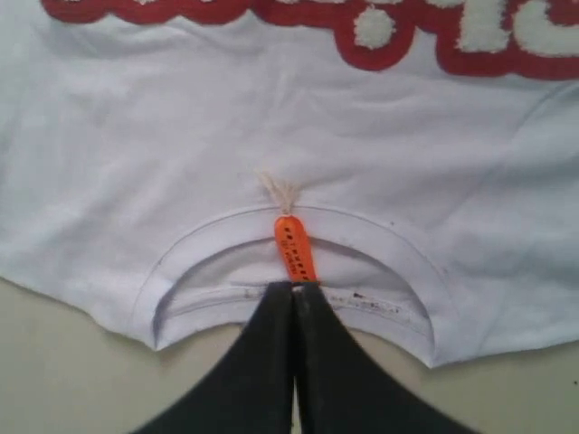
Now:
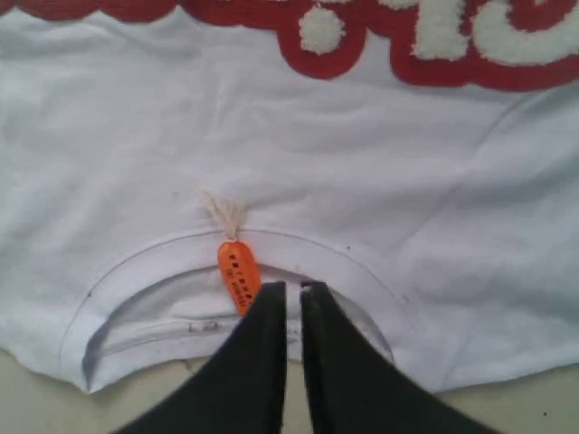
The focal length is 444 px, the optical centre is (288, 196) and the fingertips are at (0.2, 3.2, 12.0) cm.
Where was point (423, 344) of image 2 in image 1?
[460, 314]
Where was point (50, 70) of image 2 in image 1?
[136, 68]
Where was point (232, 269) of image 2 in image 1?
[286, 241]
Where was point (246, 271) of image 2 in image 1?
[298, 243]
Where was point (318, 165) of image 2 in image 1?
[367, 149]
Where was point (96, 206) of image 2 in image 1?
[168, 184]
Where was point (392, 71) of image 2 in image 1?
[437, 63]
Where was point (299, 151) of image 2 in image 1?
[350, 135]
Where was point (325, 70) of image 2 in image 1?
[376, 62]
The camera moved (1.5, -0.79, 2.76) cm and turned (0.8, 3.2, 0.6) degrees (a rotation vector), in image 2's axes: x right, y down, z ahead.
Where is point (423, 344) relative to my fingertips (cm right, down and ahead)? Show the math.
Match in image 1: (460, 314)
Lens distortion: small
With the camera's turn undone = (460, 314) rotated by (-0.8, -3.2, -0.6) degrees = (434, 317)
Shift in y = 317 − 344 = -27 px
Pixels from centre = 317 − 196 = 121 px
Depth = (focal length × move down − pixels from centre × move ahead) ÷ shift = (444 × (-0.79) − 121 × 2.76) ÷ (-27) = (-350.76 − 333.96) ÷ (-27) = -684.72 ÷ (-27) = 25.4 cm
Right of the camera = (x − centre x) × depth ÷ focal length = (423 − 288) × 25.4 ÷ 444 = 7.7 cm
Down from the camera = (y − centre y) × depth ÷ focal length = (344 − 196) × 25.4 ÷ 444 = 8.5 cm
Offset = (right, down, depth) − fingertips = (7.7, 8.5, 25.4) − (0.2, 3.2, 12.0) = (7.5, 5.3, 13.4) cm
Between the fingers? no
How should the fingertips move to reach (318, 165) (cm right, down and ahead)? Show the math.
Match in image 1: (367, 149)
Lens distortion: small
With the camera's turn undone = (367, 149) rotated by (-0.8, -3.2, -0.6) degrees = (341, 155)
Shift in x = 341 − 318 = 23 px
Pixels from centre = 341 − 288 = 53 px
Depth = (focal length × move right − pixels from centre × move ahead) ÷ shift = (444 × 1.5 − 53 × 2.76) ÷ 23 = (666 − 146.28) ÷ 23 = 519.72 ÷ 23 = 22.6 cm
Right of the camera = (x − centre x) × depth ÷ focal length = (318 − 288) × 22.6 ÷ 444 = 1.5 cm
Down from the camera = (y − centre y) × depth ÷ focal length = (165 − 196) × 22.6 ÷ 444 = -1.6 cm
Offset = (right, down, depth) − fingertips = (1.5, -1.6, 22.6) − (0.2, 3.2, 12.0) = (1.3, -4.8, 10.6) cm
Between the fingers? no
